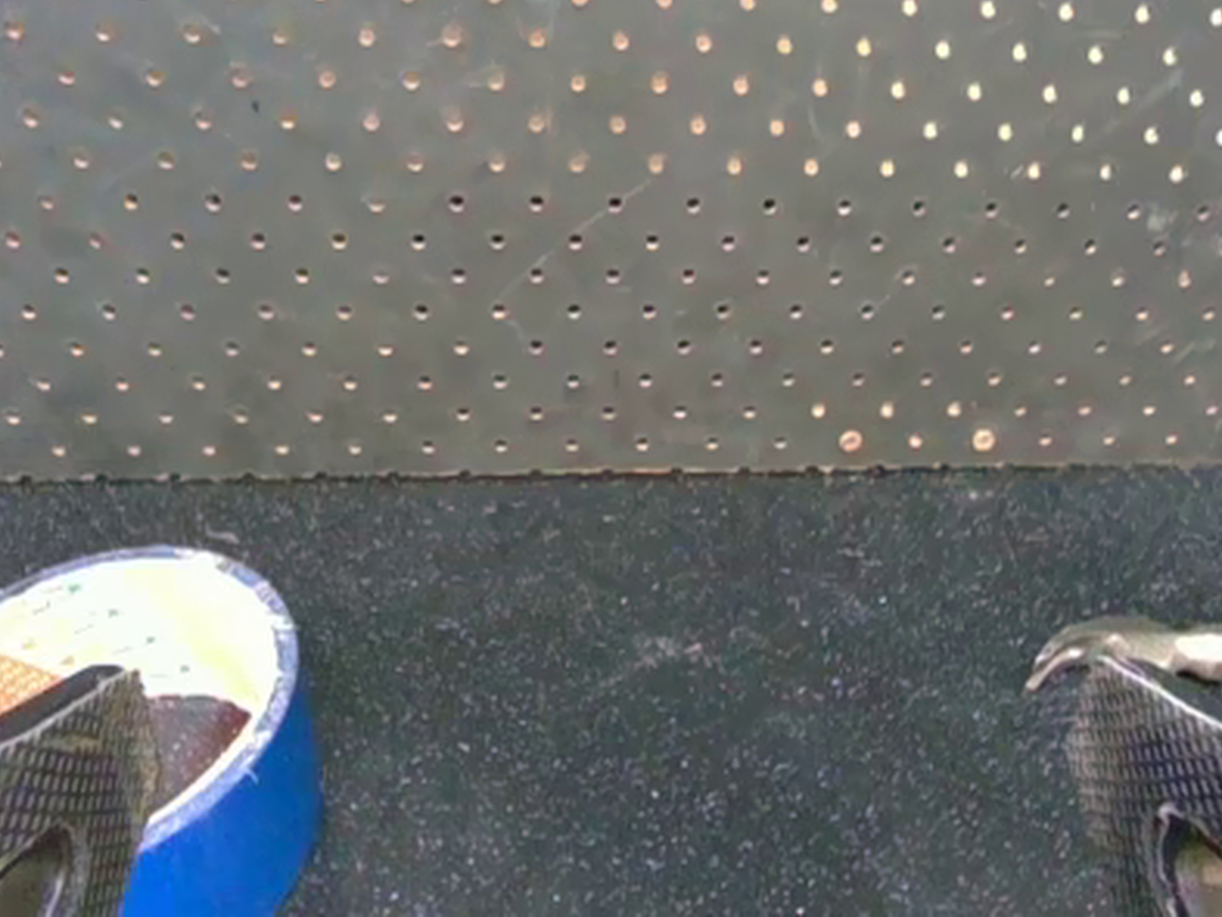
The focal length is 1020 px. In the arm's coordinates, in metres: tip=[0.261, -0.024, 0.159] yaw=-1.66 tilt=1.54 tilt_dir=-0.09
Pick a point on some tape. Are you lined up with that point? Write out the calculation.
Tape: pixel (169, 610)
Going straight down, the gripper lands: below the picture
Error right in the picture ≈ -0.113 m
Error up in the picture ≈ 0.122 m
Picture right, in the arm's axes = (cos(yaw), sin(yaw)) = (cos(-1.66), sin(-1.66)) = (-0.089, -0.996)
Picture up, in the arm's axes = (-sin(yaw), cos(yaw)) = (0.996, -0.089)
Move = error right * picture right + error up * picture up = -0.113 * (-0.089, -0.996) + 0.122 * (0.996, -0.089) = (0.132, 0.102) m
Goal = tip + move = (0.261, -0.024) + (0.132, 0.102) = (0.393, 0.078) m
Distance to move = sqrt(0.132^2 + 0.102^2) = 0.167 m
Lined up (within 0.02 m)? 0.167 >= 0.02, so no
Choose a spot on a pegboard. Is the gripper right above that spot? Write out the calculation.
Pegboard: pixel (576, 135)
Going straight down, the gripper lands: below the picture
Error right in the picture ≈ -0.017 m
Error up in the picture ≈ 0.242 m
Picture right, in the arm's axes = (cos(yaw), sin(yaw)) = (cos(-1.66), sin(-1.66)) = (-0.089, -0.996)
Picture up, in the arm's axes = (-sin(yaw), cos(yaw)) = (0.996, -0.089)
Move = error right * picture right + error up * picture up = -0.017 * (-0.089, -0.996) + 0.242 * (0.996, -0.089) = (0.243, -0.005) m
Goal = tip + move = (0.261, -0.024) + (0.243, -0.005) = (0.504, -0.029) m
Distance to move = sqrt(0.243^2 + (-0.005)^2) = 0.243 m
Lined up (within 0.02 m)? 0.243 >= 0.02, so no
